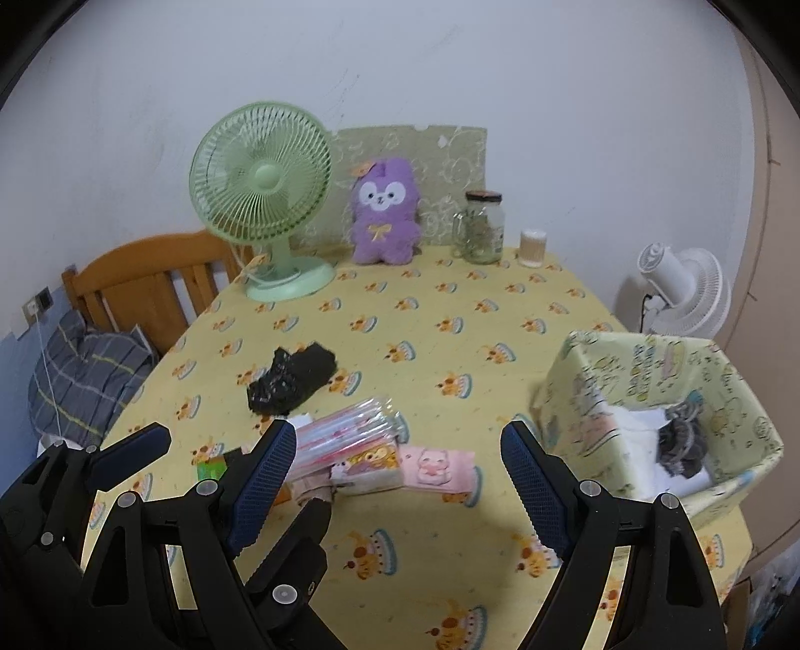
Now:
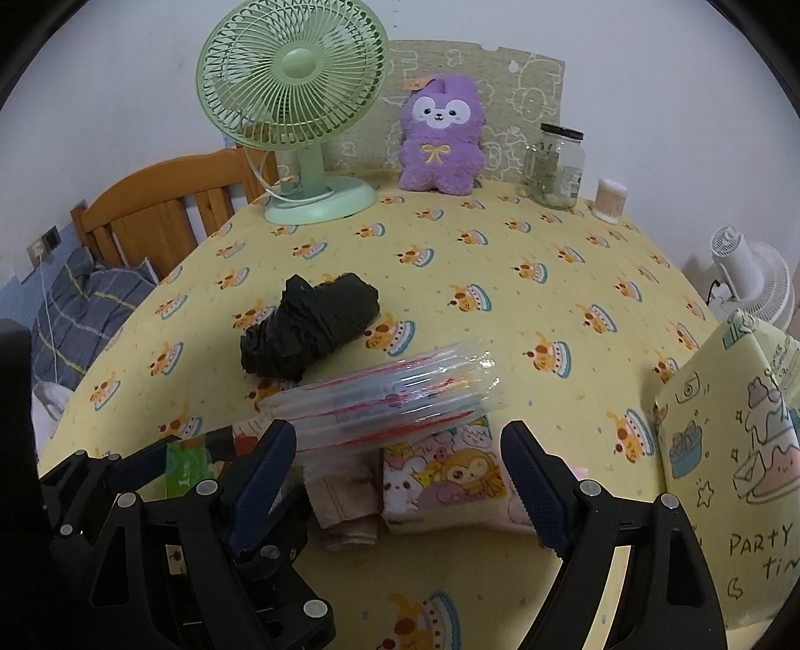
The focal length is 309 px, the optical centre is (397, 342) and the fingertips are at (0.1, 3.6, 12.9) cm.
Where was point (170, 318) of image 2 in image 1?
[185, 378]
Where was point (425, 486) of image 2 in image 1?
[353, 464]
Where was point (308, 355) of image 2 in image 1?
[292, 398]
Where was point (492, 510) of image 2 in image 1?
[397, 476]
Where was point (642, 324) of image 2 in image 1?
[541, 351]
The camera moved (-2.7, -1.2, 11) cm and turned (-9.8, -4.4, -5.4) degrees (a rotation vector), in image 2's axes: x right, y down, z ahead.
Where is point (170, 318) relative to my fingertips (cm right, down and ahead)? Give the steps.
Match in image 1: (185, 378)
Lens distortion: significant, but it mostly cancels in the depth
Without the rotation = (185, 378) rotated by (9.8, 4.4, 5.4) degrees = (218, 307)
Disparity in x = 218 - 170 = 48 px
Pixels from centre = 218 - 397 = -179 px
Depth = (focal length × move right - pixels from centre × move ahead) / disparity = (309 × (-2.7) - (-179) × 11) / 48 = (-834.3 - (-1969)) / 48 = 1134.7 / 48 = 23.6 cm
Right of the camera ≈ -21.7 cm
Down from the camera ≈ -2.4 cm
Offset = (right, down, depth) - fingertips = (-21.7, -2.4, 23.6) - (0.1, 3.6, 12.9) = (-21.8, -6.0, 10.7) cm
If I closed now, would that point be between the fingertips? no
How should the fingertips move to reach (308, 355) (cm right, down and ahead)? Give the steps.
Match in image 1: (292, 398)
Lens distortion: too large to triangulate
Depth by eye ≈ 18.4 cm
Right of the camera ≈ -5.5 cm
Down from the camera ≈ 0.8 cm
Offset = (right, down, depth) - fingertips = (-5.5, 0.8, 18.4) - (0.1, 3.6, 12.9) = (-5.6, -2.8, 5.5) cm
If I closed now, would that point be between the fingertips? no
